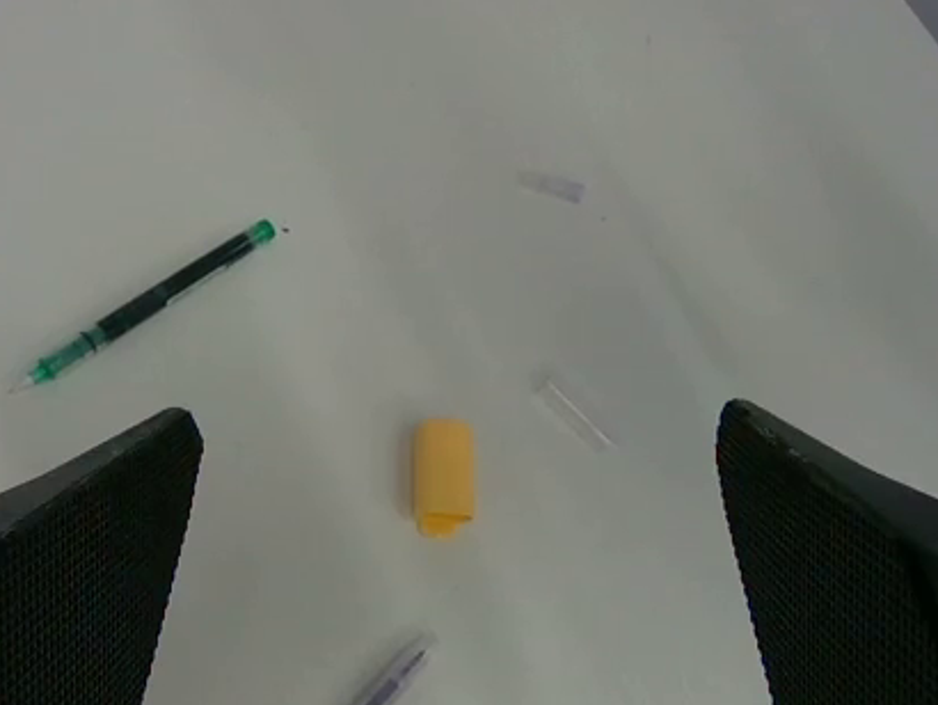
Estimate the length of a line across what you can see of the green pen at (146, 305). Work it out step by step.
Physical size ≈ 12.3 cm
Endpoints: (10, 391), (274, 225)
Apparent size = sqrt((274 - 10)^2 + (391 - 225)^2) = 312 px
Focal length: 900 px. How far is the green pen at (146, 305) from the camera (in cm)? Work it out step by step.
Depth = focal length * physical size / apparent size = 900 * 12.3 / 312 = 35.5 cm
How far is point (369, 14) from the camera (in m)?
0.479
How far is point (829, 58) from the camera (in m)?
0.623
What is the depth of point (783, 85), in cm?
58.6
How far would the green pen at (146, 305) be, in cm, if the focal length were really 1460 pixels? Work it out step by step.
Depth = focal length * physical size / apparent size = 1460 * 12.3 / 312 = 57.6 cm
